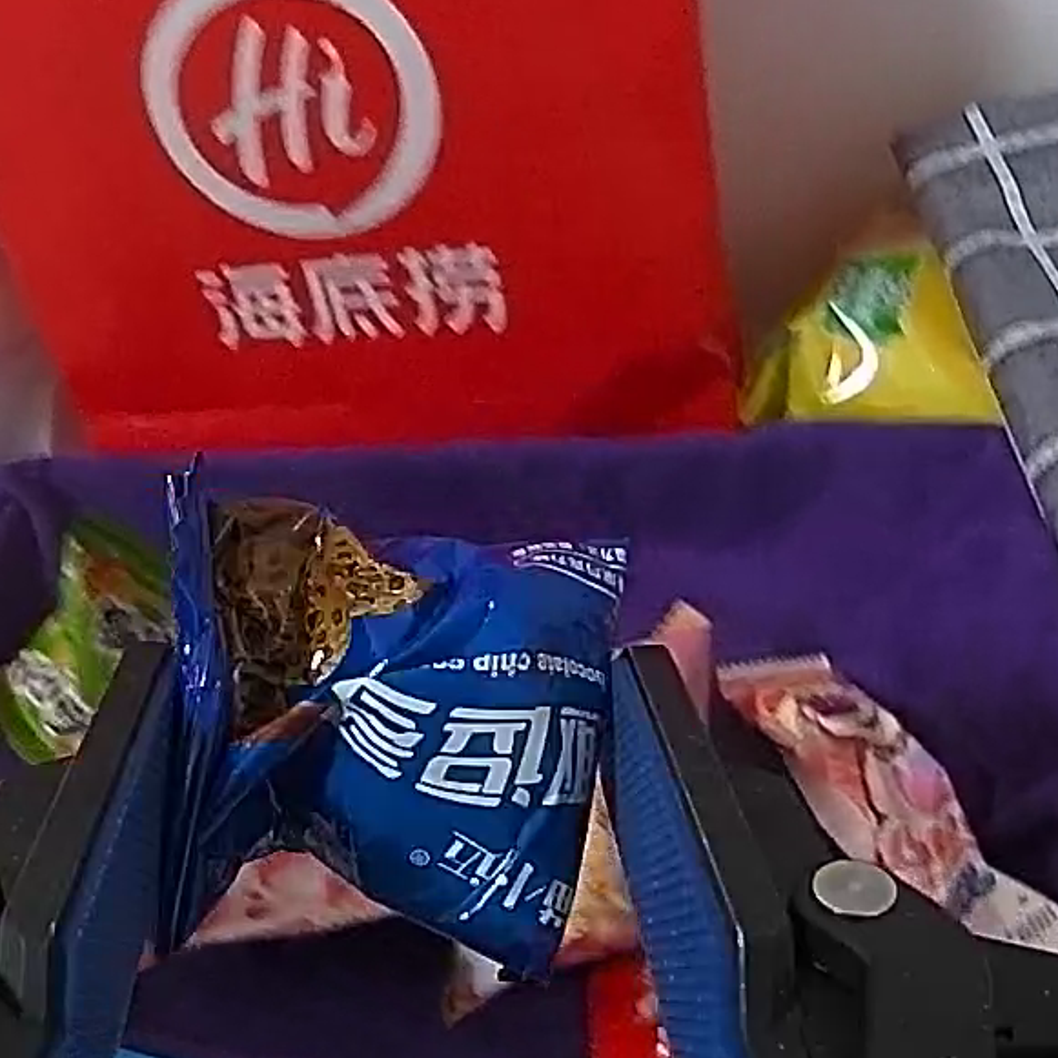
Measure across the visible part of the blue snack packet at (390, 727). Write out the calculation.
Actual size ~ 4.2 cm
Opposite edges: (184, 709), (601, 747)
Size in the image = sqrt((601 - 184)**2 + (747 - 709)**2) = 419 px
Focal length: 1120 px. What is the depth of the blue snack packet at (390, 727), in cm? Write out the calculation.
Depth = focal length * actual size / size in the image = 1120 * 4.2 / 419 = 11.2 cm
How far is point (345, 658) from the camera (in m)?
0.110
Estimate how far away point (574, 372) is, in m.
0.333
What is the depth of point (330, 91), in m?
0.296
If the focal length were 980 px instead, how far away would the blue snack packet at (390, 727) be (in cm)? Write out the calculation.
Depth = focal length * actual size / size in the image = 980 * 4.2 / 419 = 9.8 cm
